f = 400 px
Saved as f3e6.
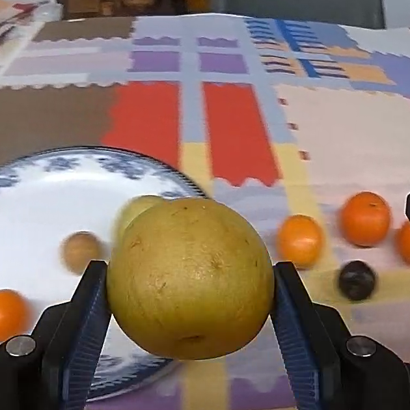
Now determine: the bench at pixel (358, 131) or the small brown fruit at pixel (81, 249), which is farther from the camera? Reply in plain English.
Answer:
Given the bench at pixel (358, 131) and the small brown fruit at pixel (81, 249), the farther one from the lens is the bench.
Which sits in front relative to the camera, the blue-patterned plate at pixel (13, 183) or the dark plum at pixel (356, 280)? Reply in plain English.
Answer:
Measured from the camera, the closer of the blue-patterned plate at pixel (13, 183) and the dark plum at pixel (356, 280) is the dark plum.
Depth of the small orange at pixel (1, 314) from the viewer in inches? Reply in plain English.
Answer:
From the viewpoint of this photo, the small orange at pixel (1, 314) is 7.6 inches away.
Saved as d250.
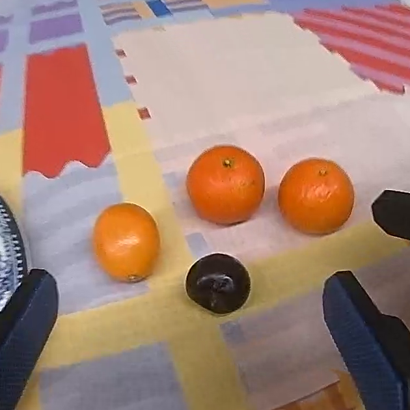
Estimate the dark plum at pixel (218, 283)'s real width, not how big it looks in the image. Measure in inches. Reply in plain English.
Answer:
The dark plum at pixel (218, 283) has a width of 1.1 inches.
